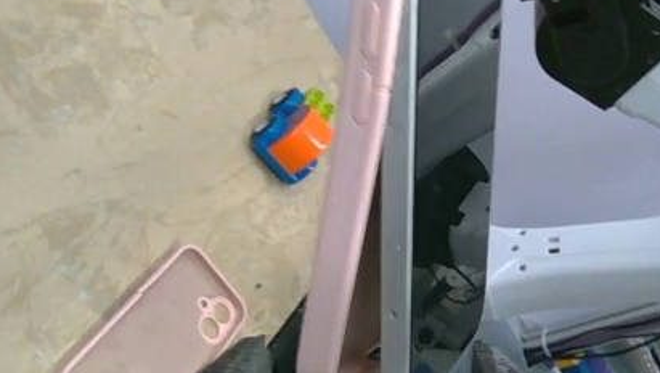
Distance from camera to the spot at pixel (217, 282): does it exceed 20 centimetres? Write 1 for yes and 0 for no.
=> 1
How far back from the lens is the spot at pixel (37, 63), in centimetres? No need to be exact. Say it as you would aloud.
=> Fifty centimetres.
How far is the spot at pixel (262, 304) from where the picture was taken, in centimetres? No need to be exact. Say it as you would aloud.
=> Fifty-seven centimetres.
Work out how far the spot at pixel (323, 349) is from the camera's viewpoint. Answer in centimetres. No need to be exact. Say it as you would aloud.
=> Seventeen centimetres.
